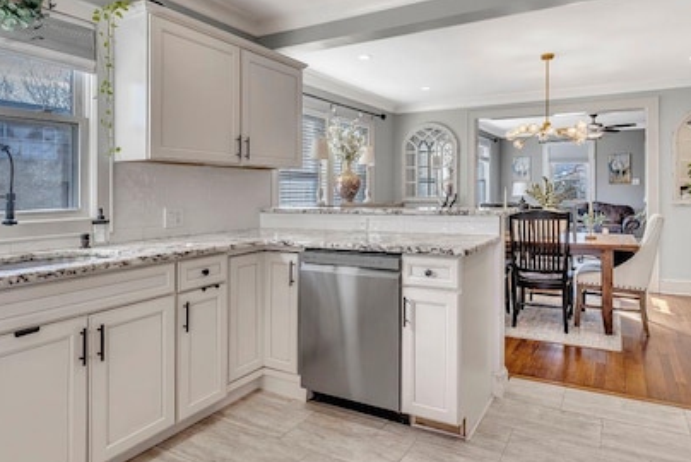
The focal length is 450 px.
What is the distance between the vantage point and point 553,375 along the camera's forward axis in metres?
3.00

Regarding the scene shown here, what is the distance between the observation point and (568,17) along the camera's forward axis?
3213mm

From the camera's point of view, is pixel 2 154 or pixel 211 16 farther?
pixel 211 16

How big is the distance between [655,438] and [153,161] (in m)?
3.10

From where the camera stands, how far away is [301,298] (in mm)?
2680

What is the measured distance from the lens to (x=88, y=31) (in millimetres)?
2649

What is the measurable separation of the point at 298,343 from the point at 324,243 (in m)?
0.63

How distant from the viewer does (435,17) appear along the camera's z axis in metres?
2.80

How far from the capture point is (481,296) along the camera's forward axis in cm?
255

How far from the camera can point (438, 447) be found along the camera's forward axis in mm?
2248

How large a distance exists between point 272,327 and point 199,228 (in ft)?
3.11

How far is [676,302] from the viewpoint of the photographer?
4.70 metres

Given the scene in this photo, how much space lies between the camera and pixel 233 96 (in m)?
3.02

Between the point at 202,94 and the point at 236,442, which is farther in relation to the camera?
the point at 202,94

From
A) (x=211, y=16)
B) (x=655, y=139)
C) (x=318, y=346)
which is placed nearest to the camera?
(x=318, y=346)

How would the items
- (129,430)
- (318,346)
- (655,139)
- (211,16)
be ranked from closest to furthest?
1. (129,430)
2. (318,346)
3. (211,16)
4. (655,139)

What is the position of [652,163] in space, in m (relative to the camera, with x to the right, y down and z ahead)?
(3.77, -0.82, 5.01)

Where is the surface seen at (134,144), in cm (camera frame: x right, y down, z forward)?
(-117, -50, 268)

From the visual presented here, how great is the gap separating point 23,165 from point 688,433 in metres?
3.69

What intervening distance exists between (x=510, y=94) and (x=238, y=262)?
15.7 ft

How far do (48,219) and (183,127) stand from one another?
2.71ft

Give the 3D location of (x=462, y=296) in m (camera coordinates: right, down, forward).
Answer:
(0.59, 0.32, 2.20)
